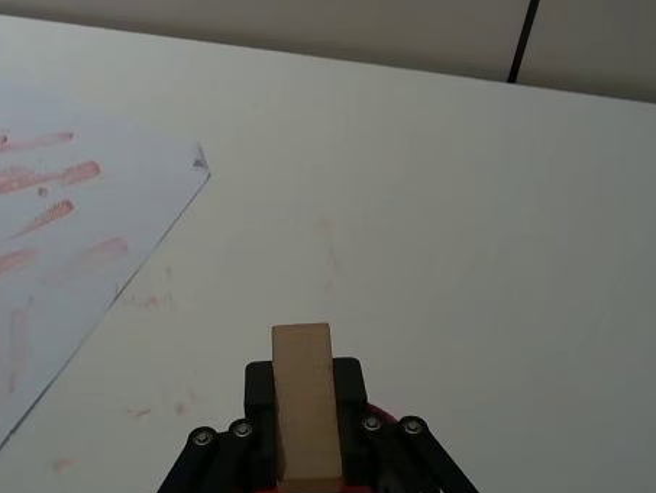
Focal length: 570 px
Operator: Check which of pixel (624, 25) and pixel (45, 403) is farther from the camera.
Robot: Pixel (624, 25).
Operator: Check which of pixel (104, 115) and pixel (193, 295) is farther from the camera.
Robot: Pixel (104, 115).
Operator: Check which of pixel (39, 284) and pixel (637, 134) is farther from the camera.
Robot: Pixel (637, 134).
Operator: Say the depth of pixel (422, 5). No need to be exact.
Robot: ~31 centimeters.
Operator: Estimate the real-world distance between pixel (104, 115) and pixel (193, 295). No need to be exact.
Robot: ~14 centimeters.
